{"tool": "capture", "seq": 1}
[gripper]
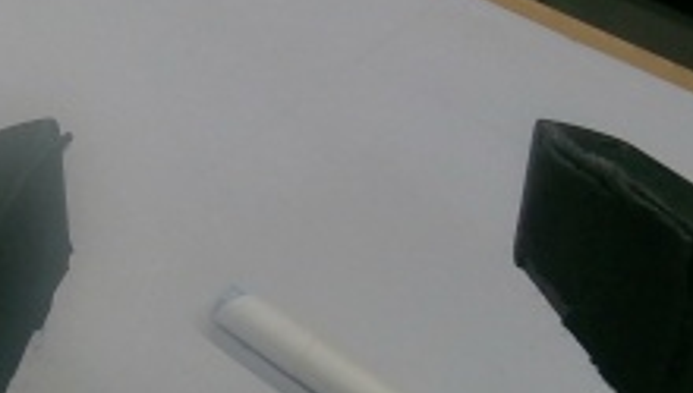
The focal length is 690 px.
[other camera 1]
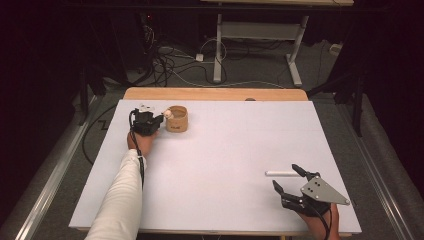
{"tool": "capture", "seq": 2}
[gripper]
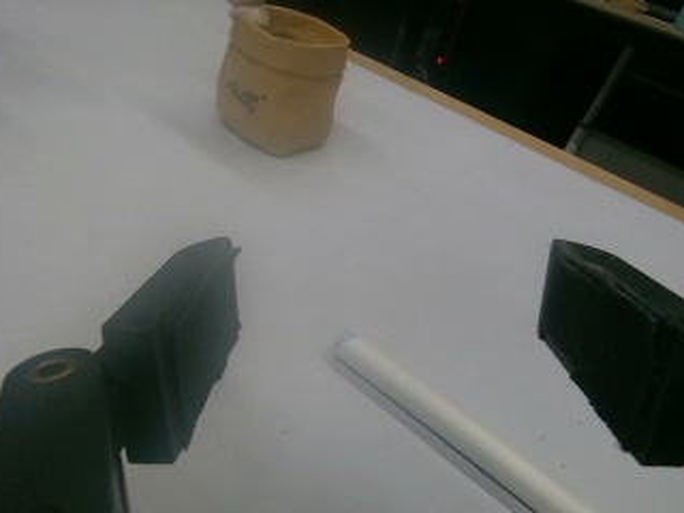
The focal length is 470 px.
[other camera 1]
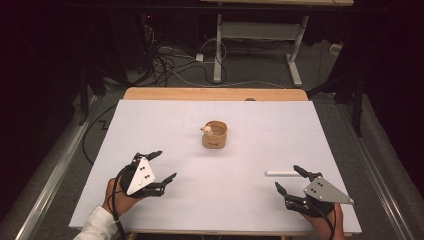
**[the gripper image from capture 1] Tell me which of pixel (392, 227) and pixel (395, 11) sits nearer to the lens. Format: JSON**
{"estimate": "pixel (392, 227)"}

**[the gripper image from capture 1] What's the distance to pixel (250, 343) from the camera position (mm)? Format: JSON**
{"estimate_mm": 192}

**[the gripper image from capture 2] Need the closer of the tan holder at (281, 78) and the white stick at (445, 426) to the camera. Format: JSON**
{"estimate": "white stick"}

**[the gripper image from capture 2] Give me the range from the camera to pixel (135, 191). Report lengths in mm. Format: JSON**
{"estimate_mm": 256}

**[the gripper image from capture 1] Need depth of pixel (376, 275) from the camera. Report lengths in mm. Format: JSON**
{"estimate_mm": 234}

